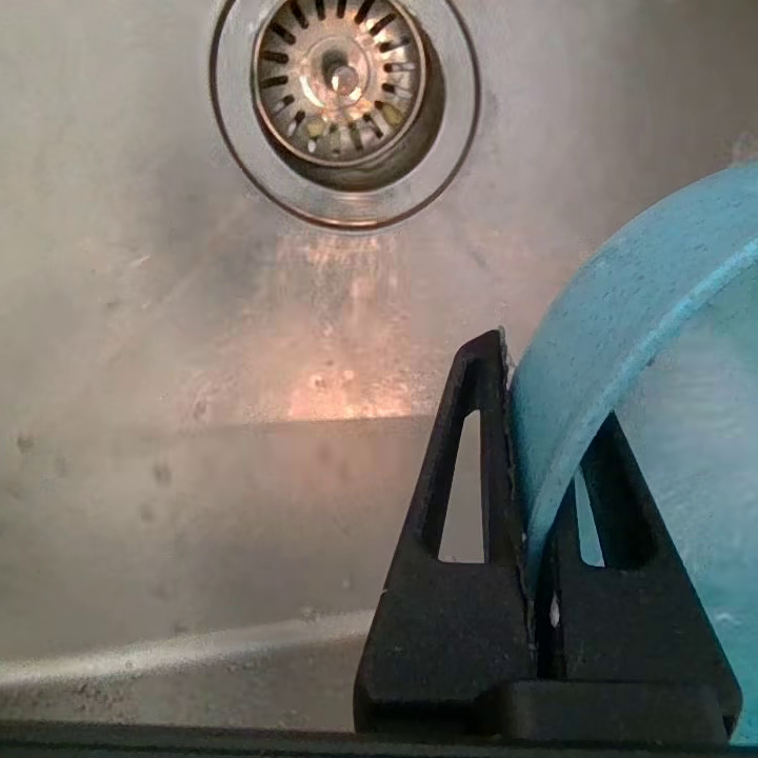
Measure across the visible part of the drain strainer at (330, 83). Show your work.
True size ≈ 7.3 cm
Edge pixels: (253, 83), (424, 83)
Apparent size = 424 - 253 = 171 px
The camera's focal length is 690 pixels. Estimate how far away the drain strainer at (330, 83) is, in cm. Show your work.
Distance = focal length * true size / apparent size = 690 * 7.3 / 171 = 29.5 cm
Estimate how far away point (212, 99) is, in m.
0.273
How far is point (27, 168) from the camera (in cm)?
25.9
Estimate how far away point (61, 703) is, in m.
0.302
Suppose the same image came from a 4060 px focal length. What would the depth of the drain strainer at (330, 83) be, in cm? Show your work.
Distance = focal length * true size / apparent size = 4060 * 7.3 / 171 = 173.3 cm
